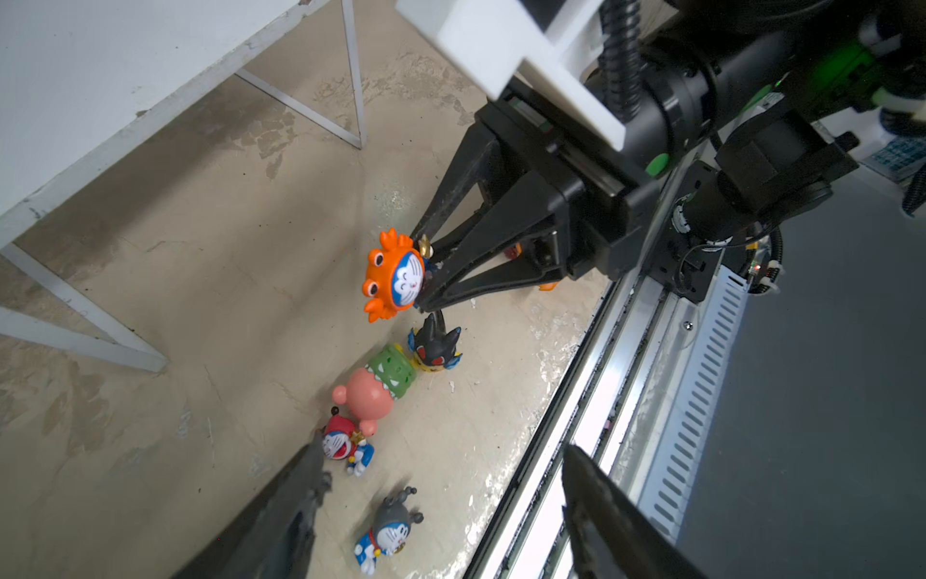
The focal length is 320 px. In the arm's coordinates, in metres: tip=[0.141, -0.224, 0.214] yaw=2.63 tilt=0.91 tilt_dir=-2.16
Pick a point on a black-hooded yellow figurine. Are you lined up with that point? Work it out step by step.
Black-hooded yellow figurine: at (432, 344)
Going straight down, the gripper lands at: (417, 452)
Offset right in the picture ≈ 0.008 m
Offset up in the picture ≈ 0.072 m
Picture right, in the arm's axes = (cos(yaw), sin(yaw)) = (cos(2.63), sin(2.63)) = (-0.872, 0.490)
Picture up, in the arm's axes = (-sin(yaw), cos(yaw)) = (-0.490, -0.872)
Move = offset right * picture right + offset up * picture up = 0.008 * (-0.872, 0.490) + 0.072 * (-0.490, -0.872) = (-0.042, -0.059) m
Target = tip + move = (0.141, -0.224) + (-0.042, -0.059) = (0.099, -0.283) m
Distance to move = sqrt((-0.042)^2 + (-0.059)^2) = 0.072 m
Lined up (within 0.02 m)? 0.072 >= 0.02, so no
